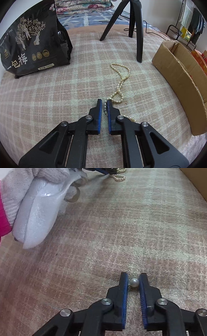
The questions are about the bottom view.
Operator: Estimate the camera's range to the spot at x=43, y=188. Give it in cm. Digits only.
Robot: 11.8
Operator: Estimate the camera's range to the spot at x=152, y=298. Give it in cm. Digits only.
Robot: 7.8
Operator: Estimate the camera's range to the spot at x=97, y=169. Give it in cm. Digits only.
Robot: 21.1
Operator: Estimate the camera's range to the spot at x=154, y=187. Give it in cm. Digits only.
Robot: 18.1
